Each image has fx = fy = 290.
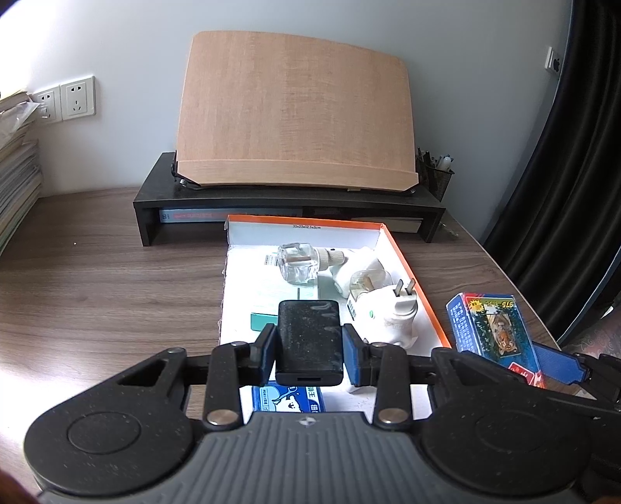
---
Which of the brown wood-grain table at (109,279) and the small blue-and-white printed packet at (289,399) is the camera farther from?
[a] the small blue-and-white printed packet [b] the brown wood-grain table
b

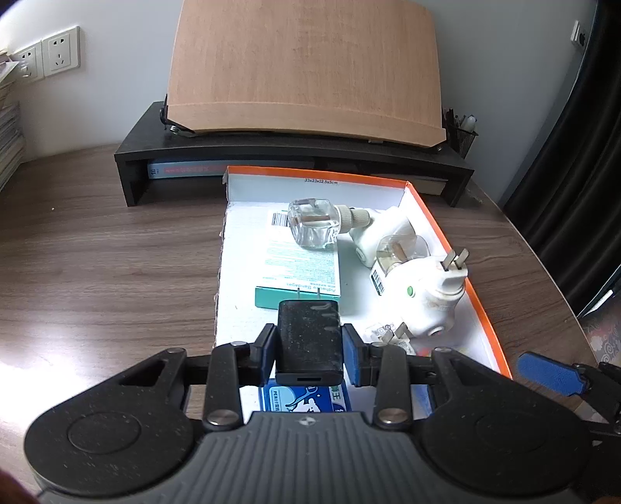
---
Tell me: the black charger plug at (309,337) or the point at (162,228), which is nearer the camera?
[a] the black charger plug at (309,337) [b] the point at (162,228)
a

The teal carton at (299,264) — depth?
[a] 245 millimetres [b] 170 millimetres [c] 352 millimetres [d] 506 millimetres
a

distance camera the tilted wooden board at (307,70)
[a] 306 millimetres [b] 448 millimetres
a

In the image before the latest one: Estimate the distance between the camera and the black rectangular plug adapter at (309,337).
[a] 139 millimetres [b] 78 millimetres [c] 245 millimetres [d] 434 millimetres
a

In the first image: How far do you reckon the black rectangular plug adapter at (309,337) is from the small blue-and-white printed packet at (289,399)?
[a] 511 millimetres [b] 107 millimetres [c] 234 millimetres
b

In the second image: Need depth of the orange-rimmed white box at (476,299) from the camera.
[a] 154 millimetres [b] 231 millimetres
b

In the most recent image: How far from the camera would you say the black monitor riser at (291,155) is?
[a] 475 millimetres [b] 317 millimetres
b

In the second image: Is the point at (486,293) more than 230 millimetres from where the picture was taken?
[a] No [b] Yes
b

